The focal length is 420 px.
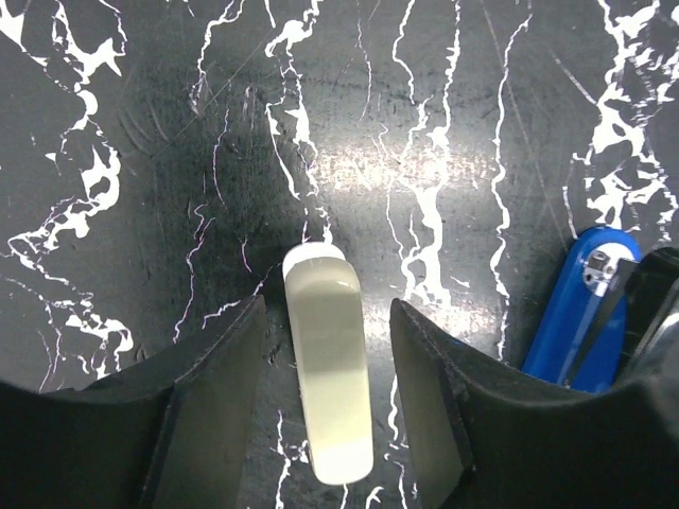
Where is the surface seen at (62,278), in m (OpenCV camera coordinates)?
(-0.124, 0.009, 0.189)

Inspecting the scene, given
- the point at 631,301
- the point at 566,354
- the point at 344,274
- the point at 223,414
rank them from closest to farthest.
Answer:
the point at 223,414 < the point at 344,274 < the point at 631,301 < the point at 566,354

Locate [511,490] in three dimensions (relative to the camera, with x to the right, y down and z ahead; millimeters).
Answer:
(25, 33, 58)

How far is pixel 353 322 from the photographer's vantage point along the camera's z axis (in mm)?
157

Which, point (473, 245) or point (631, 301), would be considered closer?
point (631, 301)

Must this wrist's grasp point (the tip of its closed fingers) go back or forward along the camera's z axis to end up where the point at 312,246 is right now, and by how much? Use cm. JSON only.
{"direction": "forward", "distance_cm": 4.3}

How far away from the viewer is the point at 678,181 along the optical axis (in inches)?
8.49

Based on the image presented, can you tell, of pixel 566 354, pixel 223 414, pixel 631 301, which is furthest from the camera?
pixel 566 354

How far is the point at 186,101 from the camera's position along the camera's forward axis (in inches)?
7.13

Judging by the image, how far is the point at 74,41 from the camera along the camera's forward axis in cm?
17.2

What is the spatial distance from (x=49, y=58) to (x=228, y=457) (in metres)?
0.175

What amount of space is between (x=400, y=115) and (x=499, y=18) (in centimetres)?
6.3

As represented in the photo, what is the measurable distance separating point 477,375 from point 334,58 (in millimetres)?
156

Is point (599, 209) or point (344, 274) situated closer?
point (344, 274)

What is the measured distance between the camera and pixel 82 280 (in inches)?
7.48

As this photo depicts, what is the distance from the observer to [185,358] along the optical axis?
0.296 ft

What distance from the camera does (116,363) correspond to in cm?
19.9

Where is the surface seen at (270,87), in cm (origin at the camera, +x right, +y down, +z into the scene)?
(-2.7, -7.6, 18.4)

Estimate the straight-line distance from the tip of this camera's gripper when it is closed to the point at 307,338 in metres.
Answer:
0.016

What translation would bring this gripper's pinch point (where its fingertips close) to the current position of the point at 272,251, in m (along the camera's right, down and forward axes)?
(-0.026, -0.021, 0.049)

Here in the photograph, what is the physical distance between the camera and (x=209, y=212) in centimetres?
19.1

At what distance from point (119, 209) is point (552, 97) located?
0.211 meters

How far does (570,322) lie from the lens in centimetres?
20.6

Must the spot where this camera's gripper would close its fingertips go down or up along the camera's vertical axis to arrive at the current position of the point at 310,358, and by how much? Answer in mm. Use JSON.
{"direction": "down", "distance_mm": 21}

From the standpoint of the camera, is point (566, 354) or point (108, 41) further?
point (566, 354)

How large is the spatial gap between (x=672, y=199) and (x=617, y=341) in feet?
0.315

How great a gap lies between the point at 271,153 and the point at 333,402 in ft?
0.367
